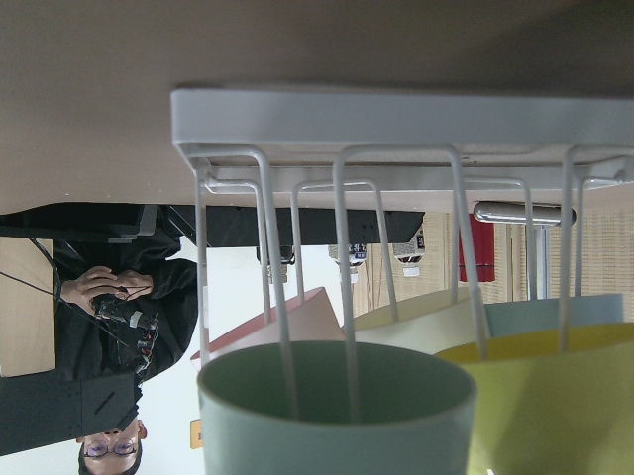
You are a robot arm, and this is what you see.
<question>please estimate depth for the point at (264,67)</question>
<answer>~11 centimetres</answer>
<question>For this image, determine the depth of the point at (141,97).</question>
<answer>~13 centimetres</answer>
<question>How distant is the point at (590,129) from the point at (264,67)?</question>
<answer>~10 centimetres</answer>
<question>How do the point at (47,49) and the point at (24,289) compare, which is closer to the camera?</question>
<answer>the point at (47,49)</answer>
